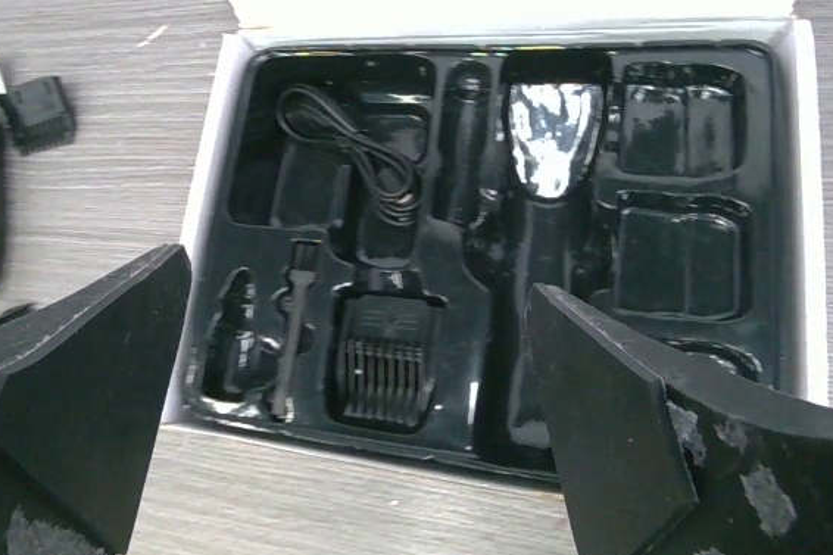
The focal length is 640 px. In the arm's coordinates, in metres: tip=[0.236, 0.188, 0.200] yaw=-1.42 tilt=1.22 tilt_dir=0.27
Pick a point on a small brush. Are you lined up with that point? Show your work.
Small brush: pixel (306, 249)
Going straight down, the gripper lands at: (448, 360)
Gap right in the image ≈ -0.066 m
Gap up in the image ≈ 0.053 m
Image right, in the arm's axes = (cos(yaw), sin(yaw)) = (cos(-1.42), sin(-1.42)) = (0.150, -0.989)
Image up, in the arm's axes = (-sin(yaw), cos(yaw)) = (0.989, 0.150)
Move = gap right · image right + gap up · image up = -0.066 · (0.150, -0.989) + 0.053 · (0.989, 0.150) = (0.043, 0.073) m
Goal = tip + move = (0.236, 0.188) + (0.043, 0.073) = (0.279, 0.261) m
Length of the move = √(0.043² + 0.073²) = 0.085 m
Lined up (within 0.02 m)? 0.085 ≥ 0.02, so no
